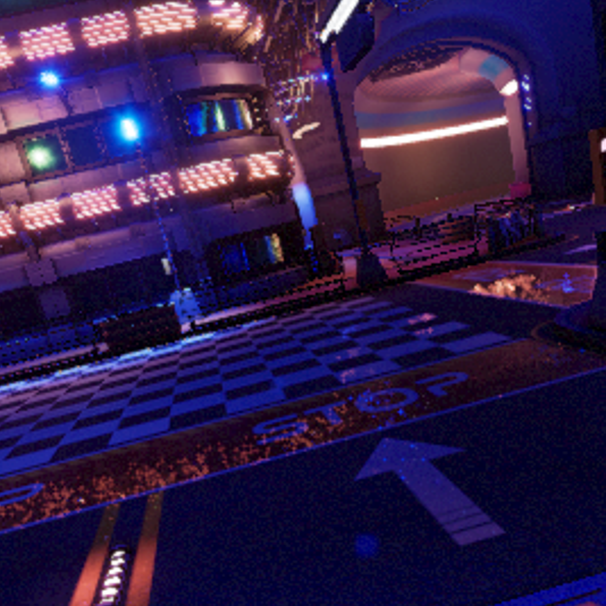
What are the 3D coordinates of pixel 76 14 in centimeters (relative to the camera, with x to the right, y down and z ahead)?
(-699, -853, 2500)

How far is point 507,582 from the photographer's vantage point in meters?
4.32

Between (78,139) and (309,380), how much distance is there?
17.2 m

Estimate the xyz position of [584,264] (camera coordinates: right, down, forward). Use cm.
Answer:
(659, -75, 1741)

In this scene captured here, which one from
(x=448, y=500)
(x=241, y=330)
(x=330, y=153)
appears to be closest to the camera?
(x=448, y=500)

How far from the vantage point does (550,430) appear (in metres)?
6.90

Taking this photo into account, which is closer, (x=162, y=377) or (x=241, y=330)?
(x=162, y=377)

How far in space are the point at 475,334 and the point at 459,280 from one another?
26.0ft

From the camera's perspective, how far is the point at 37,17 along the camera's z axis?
978 inches

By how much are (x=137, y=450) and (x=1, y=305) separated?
17.9 meters

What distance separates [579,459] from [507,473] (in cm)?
62

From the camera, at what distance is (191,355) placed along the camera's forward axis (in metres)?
18.1

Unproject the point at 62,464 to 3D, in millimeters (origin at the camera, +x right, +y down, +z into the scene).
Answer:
(-3424, 2338, 10149)

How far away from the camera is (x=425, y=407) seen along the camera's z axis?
8685 millimetres

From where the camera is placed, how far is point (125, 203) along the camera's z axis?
971 inches

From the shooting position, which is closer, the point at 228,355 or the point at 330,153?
the point at 228,355

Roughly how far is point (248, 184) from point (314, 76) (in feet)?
25.6

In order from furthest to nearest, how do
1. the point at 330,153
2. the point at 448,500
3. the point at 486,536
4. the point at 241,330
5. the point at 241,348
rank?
1. the point at 330,153
2. the point at 241,330
3. the point at 241,348
4. the point at 448,500
5. the point at 486,536

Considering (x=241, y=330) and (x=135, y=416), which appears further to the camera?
(x=241, y=330)

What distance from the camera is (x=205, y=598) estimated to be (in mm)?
5049

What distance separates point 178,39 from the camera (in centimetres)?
2560

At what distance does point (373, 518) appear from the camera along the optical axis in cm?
578

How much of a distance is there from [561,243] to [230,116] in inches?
479
